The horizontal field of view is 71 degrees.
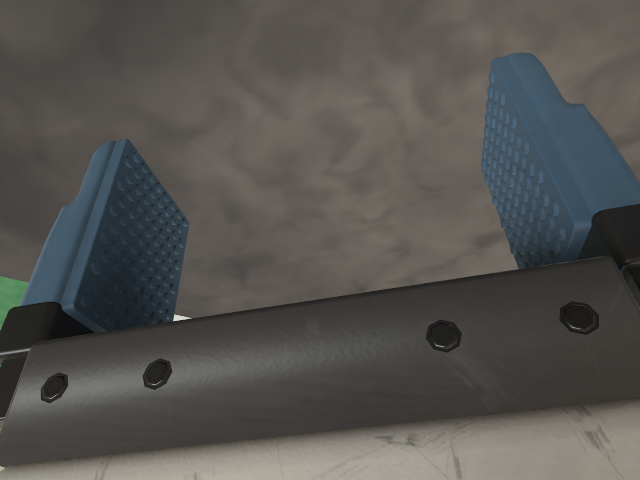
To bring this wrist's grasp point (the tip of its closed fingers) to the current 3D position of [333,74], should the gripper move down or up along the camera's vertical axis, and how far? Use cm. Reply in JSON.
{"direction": "up", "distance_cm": 3.7}

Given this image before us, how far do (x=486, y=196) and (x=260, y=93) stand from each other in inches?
4.95

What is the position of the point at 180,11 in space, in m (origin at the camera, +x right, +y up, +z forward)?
(-0.046, 0.075, 0.147)

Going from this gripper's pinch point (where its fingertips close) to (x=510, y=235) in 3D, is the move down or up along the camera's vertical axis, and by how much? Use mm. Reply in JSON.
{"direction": "down", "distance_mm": 24}

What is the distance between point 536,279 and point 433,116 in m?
0.136

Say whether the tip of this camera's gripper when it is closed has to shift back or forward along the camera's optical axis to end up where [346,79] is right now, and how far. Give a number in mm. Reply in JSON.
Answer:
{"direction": "forward", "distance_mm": 41}

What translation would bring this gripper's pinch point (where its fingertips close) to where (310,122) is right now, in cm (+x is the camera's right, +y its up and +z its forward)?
(-0.3, 2.4, 5.6)

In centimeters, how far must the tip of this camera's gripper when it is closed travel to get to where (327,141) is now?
6.8

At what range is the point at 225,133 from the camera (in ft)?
0.617

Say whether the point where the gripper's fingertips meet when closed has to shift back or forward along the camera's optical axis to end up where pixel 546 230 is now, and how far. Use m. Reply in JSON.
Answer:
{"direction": "back", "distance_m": 0.040}

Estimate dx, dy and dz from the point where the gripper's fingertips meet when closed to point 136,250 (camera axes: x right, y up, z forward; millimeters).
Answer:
(-46, -28, -14)

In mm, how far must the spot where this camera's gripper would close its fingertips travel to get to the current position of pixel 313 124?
62

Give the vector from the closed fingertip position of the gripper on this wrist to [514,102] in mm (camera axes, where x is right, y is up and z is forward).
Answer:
(43, 5, -33)

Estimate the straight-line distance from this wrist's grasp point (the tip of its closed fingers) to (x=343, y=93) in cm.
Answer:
5.7

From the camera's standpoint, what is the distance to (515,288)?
0.064 metres

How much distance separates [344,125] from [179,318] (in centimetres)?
71.3

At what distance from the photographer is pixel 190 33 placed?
6.03 inches

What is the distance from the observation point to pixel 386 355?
0.062 metres

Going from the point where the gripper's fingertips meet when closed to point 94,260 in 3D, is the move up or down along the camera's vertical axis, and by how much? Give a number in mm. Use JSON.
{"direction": "down", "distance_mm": 29}

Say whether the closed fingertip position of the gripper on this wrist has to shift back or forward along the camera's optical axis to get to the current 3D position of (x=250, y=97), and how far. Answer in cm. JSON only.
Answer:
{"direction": "forward", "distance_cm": 4.6}
